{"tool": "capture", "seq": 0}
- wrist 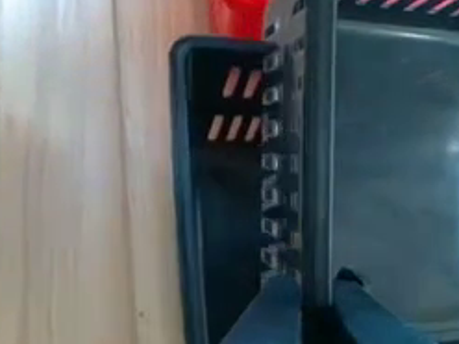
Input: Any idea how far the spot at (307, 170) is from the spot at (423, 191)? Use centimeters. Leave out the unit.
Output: 11.6
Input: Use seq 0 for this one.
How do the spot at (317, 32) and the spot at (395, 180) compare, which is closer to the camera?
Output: spot at (317, 32)
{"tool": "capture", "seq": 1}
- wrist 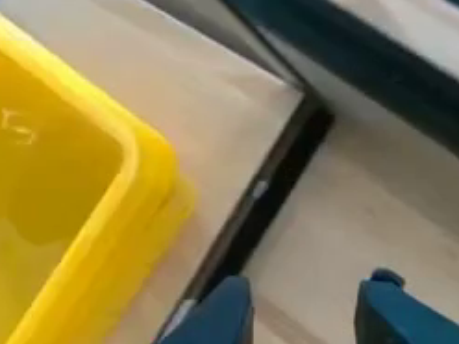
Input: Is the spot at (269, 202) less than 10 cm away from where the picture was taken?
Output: No
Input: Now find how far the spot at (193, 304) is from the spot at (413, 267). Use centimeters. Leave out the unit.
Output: 8.3
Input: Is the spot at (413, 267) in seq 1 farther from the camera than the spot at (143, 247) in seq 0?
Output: No
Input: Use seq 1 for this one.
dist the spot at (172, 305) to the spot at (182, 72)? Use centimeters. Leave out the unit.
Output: 8.0
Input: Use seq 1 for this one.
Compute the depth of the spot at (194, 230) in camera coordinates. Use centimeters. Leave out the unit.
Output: 20.1
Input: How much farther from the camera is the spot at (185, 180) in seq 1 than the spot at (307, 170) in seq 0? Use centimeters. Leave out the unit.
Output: 10.2
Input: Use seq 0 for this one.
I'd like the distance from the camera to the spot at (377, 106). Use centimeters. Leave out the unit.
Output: 19.6
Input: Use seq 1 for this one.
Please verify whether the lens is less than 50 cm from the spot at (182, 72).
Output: Yes
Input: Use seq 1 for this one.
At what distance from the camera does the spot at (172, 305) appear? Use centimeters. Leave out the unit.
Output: 20.2
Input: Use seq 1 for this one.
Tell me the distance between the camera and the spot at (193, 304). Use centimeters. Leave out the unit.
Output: 21.0
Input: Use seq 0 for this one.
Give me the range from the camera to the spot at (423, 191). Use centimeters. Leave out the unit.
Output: 20.2
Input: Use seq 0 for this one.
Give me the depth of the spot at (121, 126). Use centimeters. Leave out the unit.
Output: 28.1
